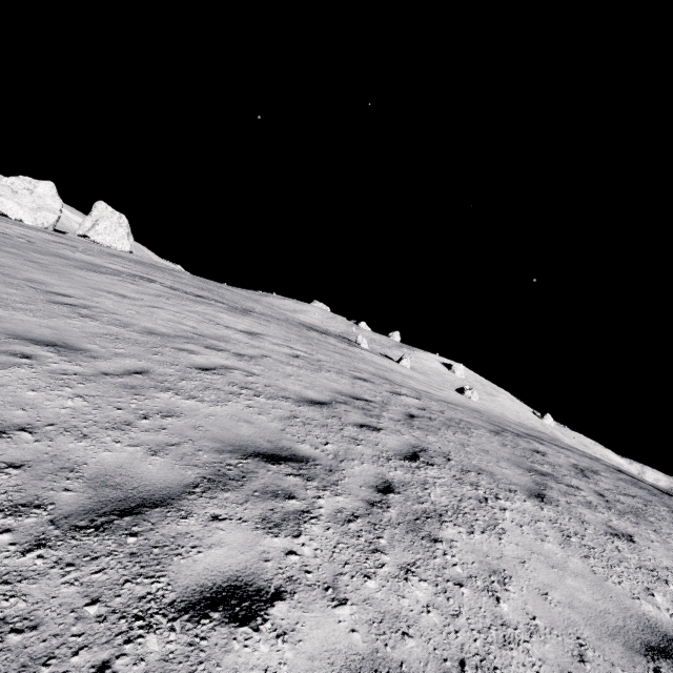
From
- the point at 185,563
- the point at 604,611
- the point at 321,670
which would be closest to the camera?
the point at 321,670

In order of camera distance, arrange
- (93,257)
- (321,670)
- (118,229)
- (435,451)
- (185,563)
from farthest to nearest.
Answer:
(118,229), (93,257), (435,451), (185,563), (321,670)

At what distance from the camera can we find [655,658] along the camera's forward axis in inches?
114

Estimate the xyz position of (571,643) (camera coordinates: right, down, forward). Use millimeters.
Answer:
(1934, 2523, 2770)

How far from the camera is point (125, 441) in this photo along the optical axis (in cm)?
354

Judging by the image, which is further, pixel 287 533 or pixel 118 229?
pixel 118 229

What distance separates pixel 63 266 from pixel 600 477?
18214 millimetres

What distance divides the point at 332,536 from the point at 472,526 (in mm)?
1912

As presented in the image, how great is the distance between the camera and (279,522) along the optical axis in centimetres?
306

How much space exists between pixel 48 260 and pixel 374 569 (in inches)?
603

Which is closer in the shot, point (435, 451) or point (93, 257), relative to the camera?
point (435, 451)

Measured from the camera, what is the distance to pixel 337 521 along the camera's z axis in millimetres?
3324

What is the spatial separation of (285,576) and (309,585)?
192 millimetres

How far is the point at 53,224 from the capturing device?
3856cm

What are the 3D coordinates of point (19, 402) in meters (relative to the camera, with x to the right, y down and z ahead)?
(-3.38, 0.70, 3.59)

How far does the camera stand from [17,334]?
519 cm

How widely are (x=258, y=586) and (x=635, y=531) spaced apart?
21.2 ft

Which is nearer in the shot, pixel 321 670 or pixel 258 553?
pixel 321 670

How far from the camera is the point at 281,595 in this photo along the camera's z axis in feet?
7.80

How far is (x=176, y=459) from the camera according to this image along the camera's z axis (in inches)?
138

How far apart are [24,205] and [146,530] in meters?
49.9

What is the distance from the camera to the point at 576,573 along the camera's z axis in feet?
12.2

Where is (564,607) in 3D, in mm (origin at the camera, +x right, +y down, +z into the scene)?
(2130, 2534, 3148)
